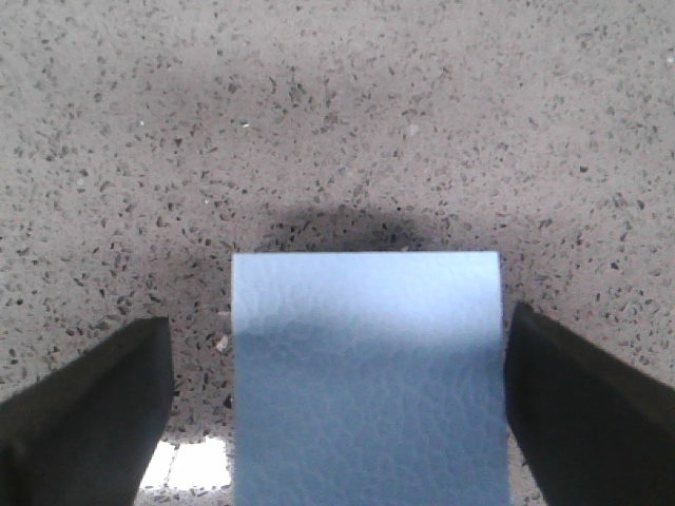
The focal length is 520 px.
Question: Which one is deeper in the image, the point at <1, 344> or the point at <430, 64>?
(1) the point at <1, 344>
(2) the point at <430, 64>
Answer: (2)

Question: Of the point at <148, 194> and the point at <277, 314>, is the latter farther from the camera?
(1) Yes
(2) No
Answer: (2)

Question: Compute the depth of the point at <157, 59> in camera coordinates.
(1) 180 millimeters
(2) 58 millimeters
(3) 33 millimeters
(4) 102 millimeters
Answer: (1)

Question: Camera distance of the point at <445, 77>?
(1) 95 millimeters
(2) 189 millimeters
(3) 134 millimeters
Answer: (2)

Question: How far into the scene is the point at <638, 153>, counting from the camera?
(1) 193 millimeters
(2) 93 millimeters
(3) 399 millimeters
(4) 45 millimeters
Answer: (1)

